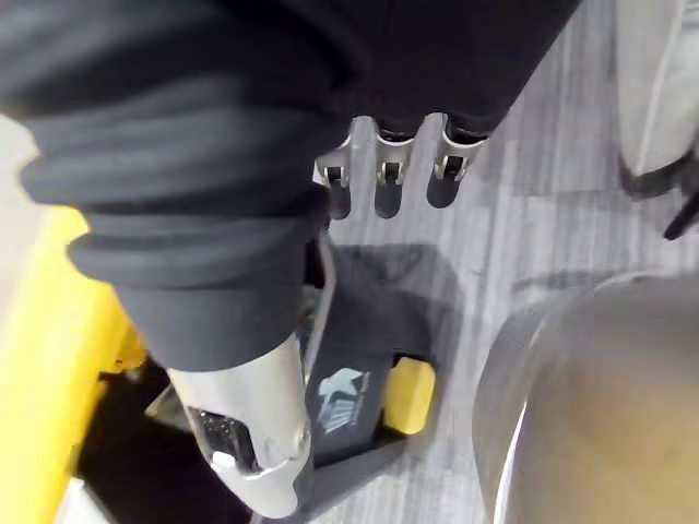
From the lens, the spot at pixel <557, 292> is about 527 millimetres away.
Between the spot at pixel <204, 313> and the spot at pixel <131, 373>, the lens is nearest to the spot at pixel <204, 313>.
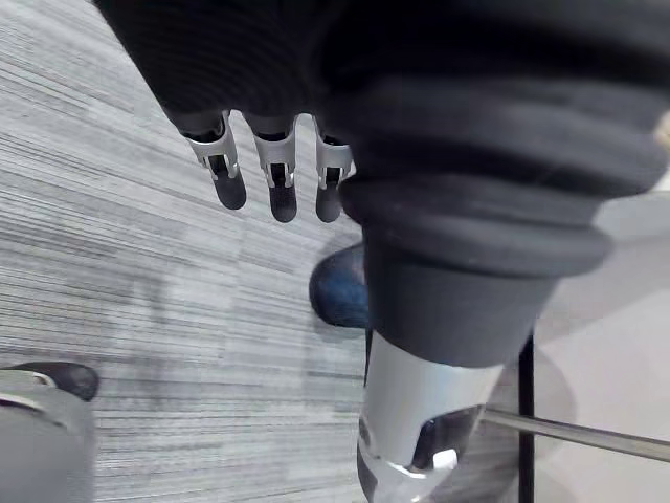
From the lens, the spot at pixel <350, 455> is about 709 millimetres away.
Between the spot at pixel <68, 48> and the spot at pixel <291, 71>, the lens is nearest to the spot at pixel <291, 71>.
